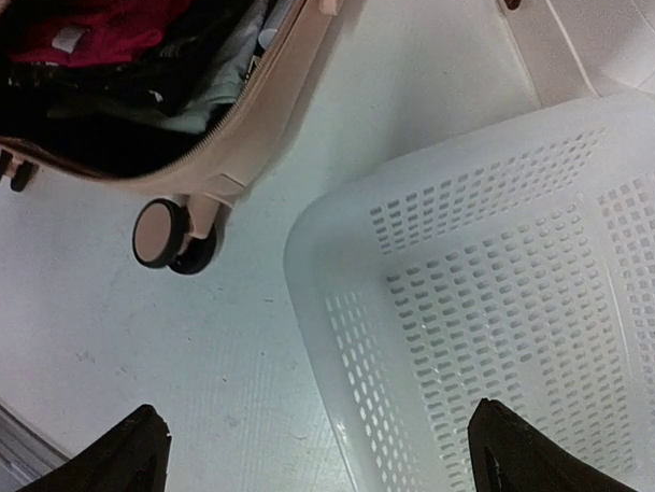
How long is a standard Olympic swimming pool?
A standard Olympic swimming pool is 50 metres long.
How far from the camera would you say point (233, 267) is?
Approx. 300 mm.
Find the distance between point (534, 172) and the camera.
Approx. 205 mm.
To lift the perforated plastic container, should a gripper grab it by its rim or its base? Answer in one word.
Rim
I'm trying to figure out if point (554, 483) or point (28, 54) is closer to the camera. Which?
Point (554, 483).
Say how much deeper point (266, 348) sits than the basket near (305, 243).
Approx. 101 mm.
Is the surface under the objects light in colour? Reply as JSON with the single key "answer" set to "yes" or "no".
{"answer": "yes"}
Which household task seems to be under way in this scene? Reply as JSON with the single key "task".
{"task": "moving clothes between a suitcase and a basket"}
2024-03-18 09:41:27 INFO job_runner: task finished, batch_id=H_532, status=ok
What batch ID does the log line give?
The batch ID in the log line is H_532.
